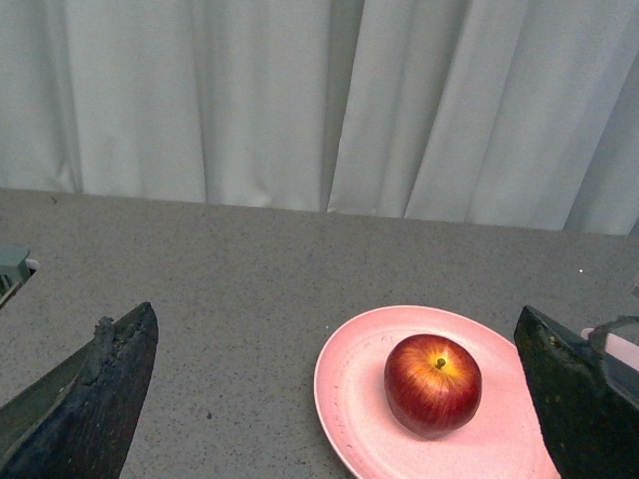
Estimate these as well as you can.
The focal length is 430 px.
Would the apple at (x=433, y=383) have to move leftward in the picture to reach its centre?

Yes

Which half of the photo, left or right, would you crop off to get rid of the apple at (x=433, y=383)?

Right

